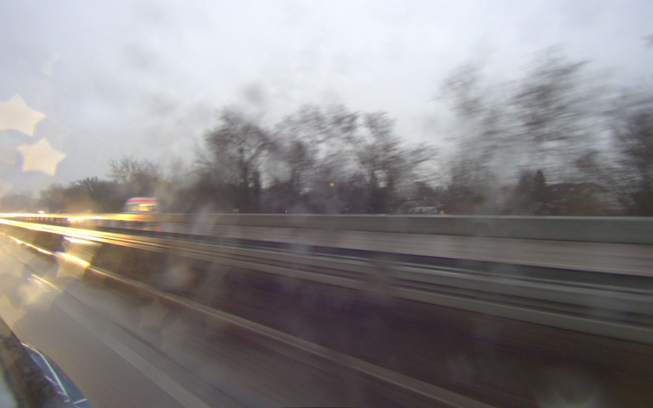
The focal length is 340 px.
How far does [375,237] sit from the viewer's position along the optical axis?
3811 millimetres

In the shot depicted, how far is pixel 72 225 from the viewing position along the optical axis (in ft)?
44.7

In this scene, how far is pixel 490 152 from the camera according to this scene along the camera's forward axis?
19.2 m

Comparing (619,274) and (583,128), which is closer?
(619,274)

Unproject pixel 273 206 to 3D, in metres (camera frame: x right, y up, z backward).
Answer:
(-4.48, -0.37, -31.66)

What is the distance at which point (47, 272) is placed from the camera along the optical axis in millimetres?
8397

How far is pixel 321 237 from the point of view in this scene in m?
4.39

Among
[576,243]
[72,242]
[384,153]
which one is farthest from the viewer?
[384,153]

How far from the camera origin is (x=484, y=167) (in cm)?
2281

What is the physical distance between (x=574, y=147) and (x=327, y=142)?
17.2 m

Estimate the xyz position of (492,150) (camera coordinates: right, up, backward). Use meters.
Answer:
(10.89, 3.24, -21.54)

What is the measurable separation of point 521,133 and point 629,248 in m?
16.7

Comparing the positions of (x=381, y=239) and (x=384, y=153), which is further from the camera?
(x=384, y=153)

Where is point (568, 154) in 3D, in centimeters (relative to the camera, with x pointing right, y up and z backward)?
(1167, 222, -1601)

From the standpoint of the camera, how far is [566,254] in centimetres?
281

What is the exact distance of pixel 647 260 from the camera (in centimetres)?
253

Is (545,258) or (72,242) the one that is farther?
(72,242)

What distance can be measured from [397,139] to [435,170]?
19.5 ft

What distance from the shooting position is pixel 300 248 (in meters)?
11.1

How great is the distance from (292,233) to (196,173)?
34093 mm

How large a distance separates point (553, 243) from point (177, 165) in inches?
2061

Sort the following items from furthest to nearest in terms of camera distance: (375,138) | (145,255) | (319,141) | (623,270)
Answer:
(375,138) > (319,141) > (145,255) > (623,270)

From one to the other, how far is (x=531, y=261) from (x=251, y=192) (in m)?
38.8
